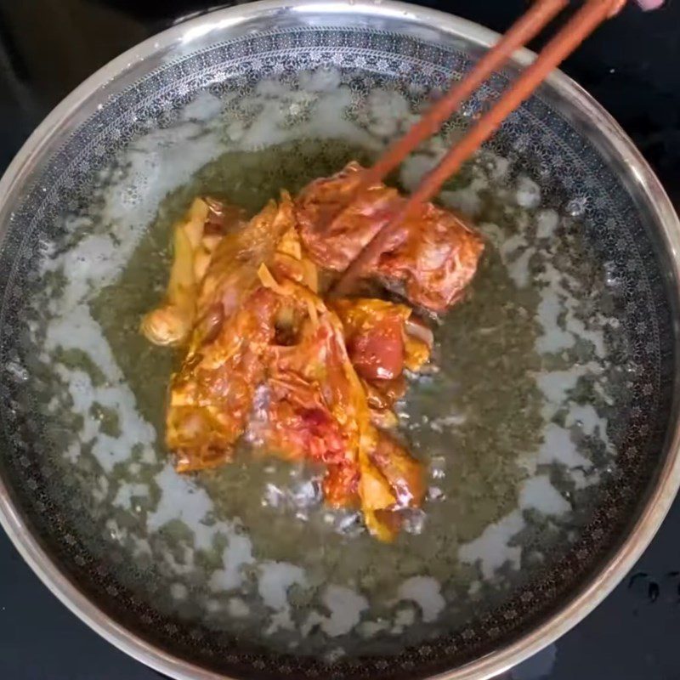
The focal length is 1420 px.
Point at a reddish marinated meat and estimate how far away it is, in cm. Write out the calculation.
Location: (305, 337)
Edge pixels: (318, 181), (325, 500)
Apparent size = √((325 − 318)² + (500 − 181)²) = 319 px
Real size ≈ 15.5 cm
Depth = focal length × real size / apparent size = 1420 × 15.5 / 319 = 69.0 cm
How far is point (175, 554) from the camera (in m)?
0.699
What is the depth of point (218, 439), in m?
0.691
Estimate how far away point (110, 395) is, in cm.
70.3
